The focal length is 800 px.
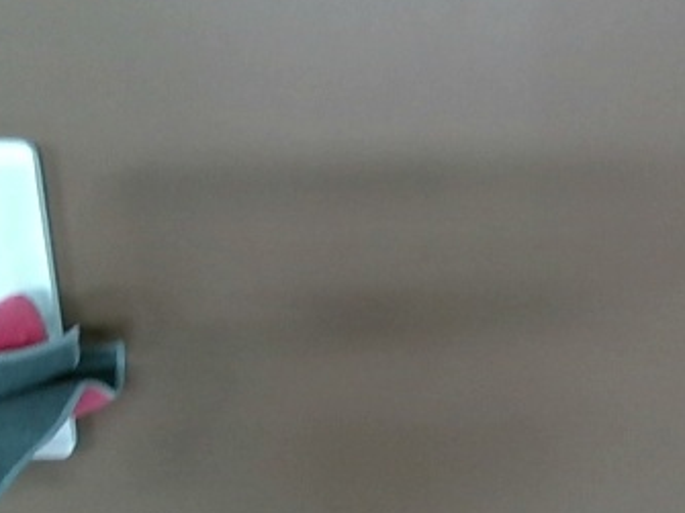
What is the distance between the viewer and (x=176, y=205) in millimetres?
580

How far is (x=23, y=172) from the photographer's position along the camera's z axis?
579 millimetres

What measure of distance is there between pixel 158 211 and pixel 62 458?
0.214m

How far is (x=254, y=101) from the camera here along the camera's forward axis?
1.815 feet

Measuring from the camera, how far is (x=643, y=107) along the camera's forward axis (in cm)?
52.5

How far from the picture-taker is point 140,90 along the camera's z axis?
0.560 m

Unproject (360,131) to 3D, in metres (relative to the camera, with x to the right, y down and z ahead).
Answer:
(0.014, -0.086, 0.551)

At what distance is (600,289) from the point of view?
0.565m

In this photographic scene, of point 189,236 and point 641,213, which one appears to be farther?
point 189,236

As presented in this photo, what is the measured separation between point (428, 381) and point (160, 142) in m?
0.258

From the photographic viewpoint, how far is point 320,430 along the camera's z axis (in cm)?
62.1

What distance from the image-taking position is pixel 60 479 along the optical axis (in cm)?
65.4

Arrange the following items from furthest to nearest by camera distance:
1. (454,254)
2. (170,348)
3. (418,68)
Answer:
(170,348), (454,254), (418,68)

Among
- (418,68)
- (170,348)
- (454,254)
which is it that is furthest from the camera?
(170,348)

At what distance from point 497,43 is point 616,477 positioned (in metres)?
0.350

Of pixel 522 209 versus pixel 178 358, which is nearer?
pixel 522 209

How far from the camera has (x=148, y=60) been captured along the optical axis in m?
0.554

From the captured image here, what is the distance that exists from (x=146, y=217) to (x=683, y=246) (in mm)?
386

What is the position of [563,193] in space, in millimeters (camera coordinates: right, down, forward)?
(157, -45, 548)

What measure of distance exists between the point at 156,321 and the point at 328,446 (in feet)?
0.524

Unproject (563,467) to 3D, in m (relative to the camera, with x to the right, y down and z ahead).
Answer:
(0.174, 0.166, 0.609)

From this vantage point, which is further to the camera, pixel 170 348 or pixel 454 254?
pixel 170 348

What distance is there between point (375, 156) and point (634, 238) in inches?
7.73
